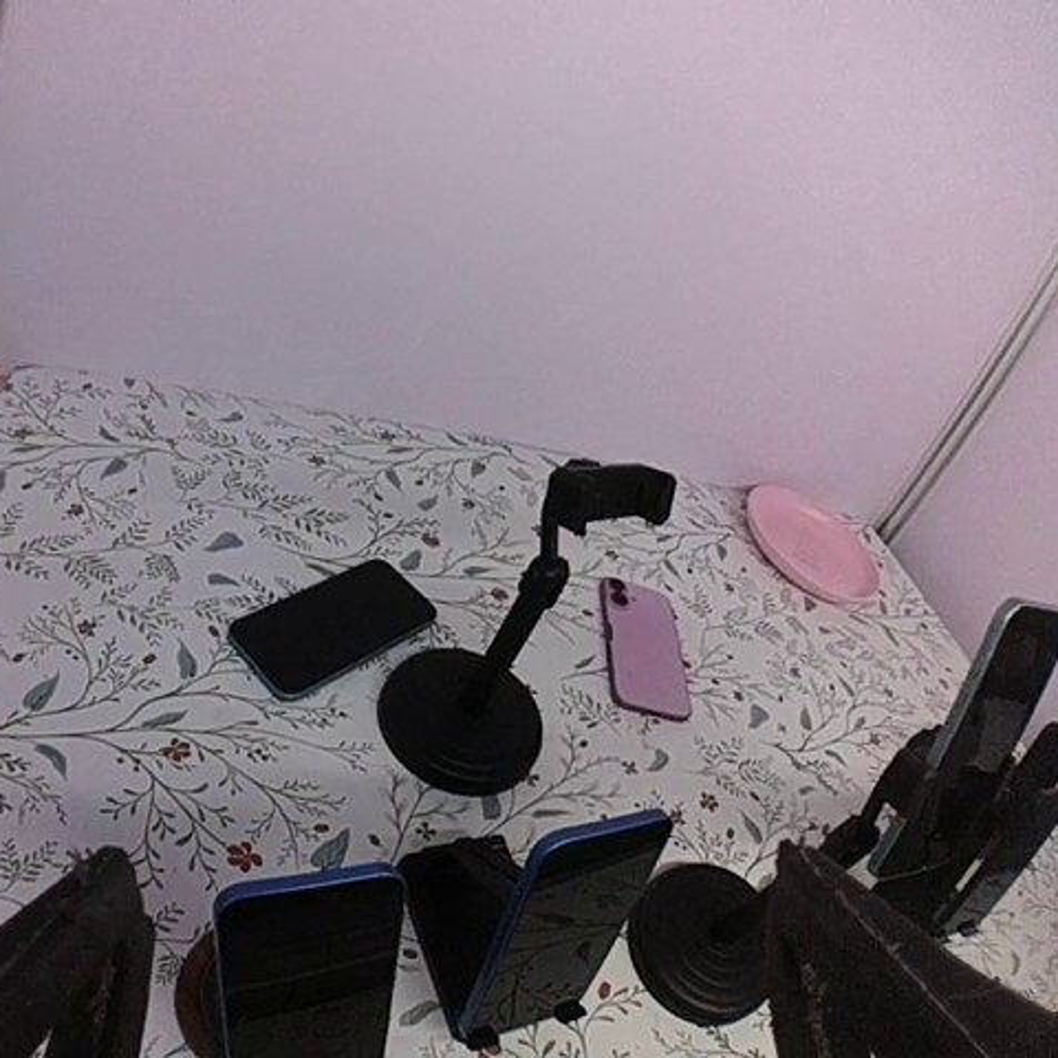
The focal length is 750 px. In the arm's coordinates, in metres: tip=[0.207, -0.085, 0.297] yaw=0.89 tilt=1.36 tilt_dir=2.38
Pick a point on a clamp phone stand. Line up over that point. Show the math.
Clamp phone stand: pixel (457, 717)
Going straight down, the gripper lands: below the picture
Error right in the picture ~ 0.104 m
Error up in the picture ~ 0.251 m
Picture right, in the arm's axes = (cos(yaw), sin(yaw)) = (cos(0.89), sin(0.89)) = (0.629, 0.777)
Picture up, in the arm's axes = (-sin(yaw), cos(yaw)) = (-0.777, 0.629)
Move = error right * picture right + error up * picture up = 0.104 * (0.629, 0.777) + 0.251 * (-0.777, 0.629) = (-0.130, 0.239) m
New position = tip + move = (0.207, -0.085) + (-0.130, 0.239) = (0.077, 0.154) m
Length of the move = sqrt((-0.130)**2 + 0.239**2) = 0.272 m
Already lined up (within 0.02 m)? 0.272 >= 0.02, so no
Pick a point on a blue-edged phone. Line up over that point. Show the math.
Blue-edged phone: pixel (307, 946)
Going straight down, the gripper lands: below the picture
Error right in the picture ~ 0.010 m
Error up in the picture ~ 0.050 m
Picture right, in the arm's axes = (cos(yaw), sin(yaw)) = (cos(0.89), sin(0.89)) = (0.629, 0.777)
Picture up, in the arm's axes = (-sin(yaw), cos(yaw)) = (-0.777, 0.629)
Move = error right * picture right + error up * picture up = 0.010 * (0.629, 0.777) + 0.050 * (-0.777, 0.629) = (-0.033, 0.039) m
New position = tip + move = (0.207, -0.085) + (-0.033, 0.039) = (0.174, -0.046) m
Length of the move = sqrt((-0.033)**2 + 0.039**2) = 0.051 m
Already lined up (within 0.02 m)? 0.051 >= 0.02, so no
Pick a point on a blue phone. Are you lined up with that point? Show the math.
Blue phone: pixel (585, 871)
Going straight down, the gripper lands: below the picture
Error right in the picture ~ 0.115 m
Error up in the picture ~ 0.090 m
Picture right, in the arm's axes = (cos(yaw), sin(yaw)) = (cos(0.89), sin(0.89)) = (0.629, 0.777)
Picture up, in the arm's axes = (-sin(yaw), cos(yaw)) = (-0.777, 0.629)
Move = error right * picture right + error up * picture up = 0.115 * (0.629, 0.777) + 0.090 * (-0.777, 0.629) = (0.002, 0.146) m
New position = tip + move = (0.207, -0.085) + (0.002, 0.146) = (0.209, 0.061) m
Length of the move = sqrt(0.002**2 + 0.146**2) = 0.146 m
Lined up (within 0.02 m)? 0.146 >= 0.02, so no
